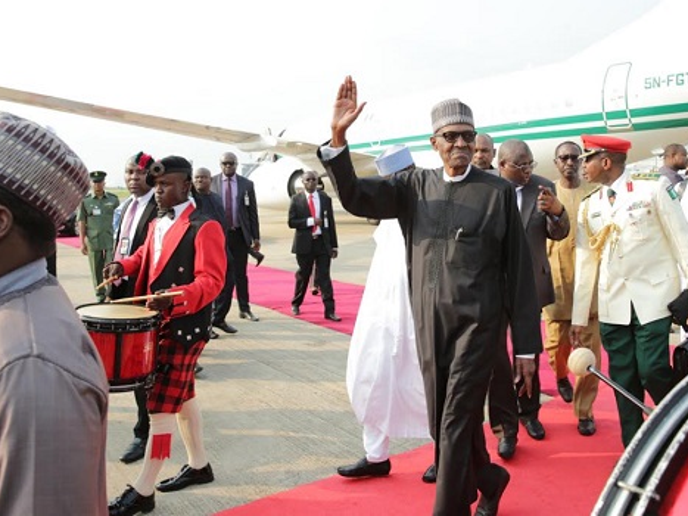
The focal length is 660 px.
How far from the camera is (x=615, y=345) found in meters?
3.58

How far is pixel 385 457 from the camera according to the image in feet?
11.8

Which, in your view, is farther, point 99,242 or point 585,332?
point 99,242

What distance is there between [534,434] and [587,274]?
3.45 feet

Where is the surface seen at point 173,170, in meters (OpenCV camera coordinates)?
(-0.87, -0.45, 3.43)

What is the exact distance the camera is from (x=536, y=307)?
2.90 meters

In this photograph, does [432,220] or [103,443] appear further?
[432,220]

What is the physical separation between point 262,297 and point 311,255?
1.88 m

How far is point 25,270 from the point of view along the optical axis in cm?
121

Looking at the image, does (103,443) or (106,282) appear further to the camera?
(106,282)

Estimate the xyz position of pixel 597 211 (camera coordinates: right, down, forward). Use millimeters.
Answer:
(1503, -276, 3792)

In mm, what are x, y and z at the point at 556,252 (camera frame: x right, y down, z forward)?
(1516, -37, 4589)

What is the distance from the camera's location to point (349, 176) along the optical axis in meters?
2.86

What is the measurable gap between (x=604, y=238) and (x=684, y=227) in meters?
0.43

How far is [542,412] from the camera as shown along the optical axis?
14.8 feet

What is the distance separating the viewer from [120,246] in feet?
13.5

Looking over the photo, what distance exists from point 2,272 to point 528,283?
7.23ft

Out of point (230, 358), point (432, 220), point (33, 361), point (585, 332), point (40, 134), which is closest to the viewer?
point (33, 361)

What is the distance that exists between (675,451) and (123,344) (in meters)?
2.31

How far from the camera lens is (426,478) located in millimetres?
3480

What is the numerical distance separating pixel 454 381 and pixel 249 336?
4442mm

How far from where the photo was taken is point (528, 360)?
9.65 feet

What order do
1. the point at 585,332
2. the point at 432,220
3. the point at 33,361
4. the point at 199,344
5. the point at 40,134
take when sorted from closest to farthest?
the point at 33,361 → the point at 40,134 → the point at 432,220 → the point at 199,344 → the point at 585,332
